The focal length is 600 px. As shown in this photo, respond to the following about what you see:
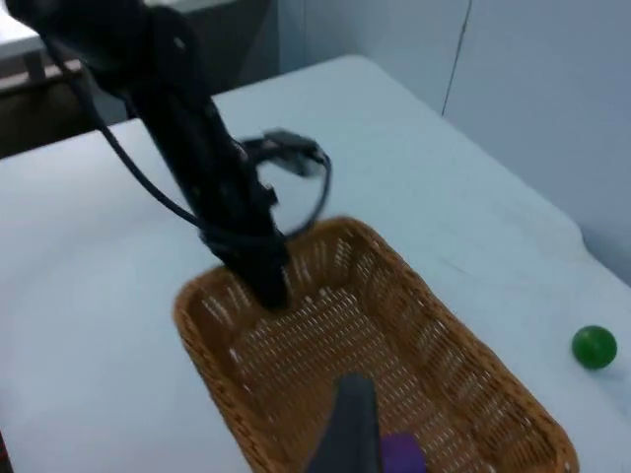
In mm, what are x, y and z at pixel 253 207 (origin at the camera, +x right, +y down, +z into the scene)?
(-49, -38, 487)

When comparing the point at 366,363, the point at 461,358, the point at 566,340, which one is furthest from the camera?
the point at 566,340

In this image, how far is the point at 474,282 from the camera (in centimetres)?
72.5

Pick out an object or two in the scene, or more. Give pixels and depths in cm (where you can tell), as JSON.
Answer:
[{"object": "block", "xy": [402, 455]}, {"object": "basket", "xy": [346, 354], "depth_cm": 61.1}, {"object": "bare table", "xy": [472, 218], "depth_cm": 80.4}]

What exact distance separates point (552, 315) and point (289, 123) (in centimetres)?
47.3

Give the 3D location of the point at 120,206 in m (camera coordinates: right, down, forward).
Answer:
(-0.249, -0.061, 0.776)

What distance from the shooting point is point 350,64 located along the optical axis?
105.5 cm

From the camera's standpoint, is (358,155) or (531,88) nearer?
(531,88)

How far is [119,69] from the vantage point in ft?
1.369

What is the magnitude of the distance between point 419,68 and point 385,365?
0.557 metres

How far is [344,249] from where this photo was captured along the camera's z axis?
640mm

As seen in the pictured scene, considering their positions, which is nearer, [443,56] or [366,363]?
[366,363]

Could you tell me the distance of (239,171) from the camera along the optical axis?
47.4cm

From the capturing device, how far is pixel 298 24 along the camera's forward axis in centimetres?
123.5

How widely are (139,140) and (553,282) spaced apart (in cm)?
59.3

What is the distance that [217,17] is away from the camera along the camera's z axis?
50.73 inches

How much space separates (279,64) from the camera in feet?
4.506

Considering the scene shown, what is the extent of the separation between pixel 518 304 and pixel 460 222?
0.143 meters
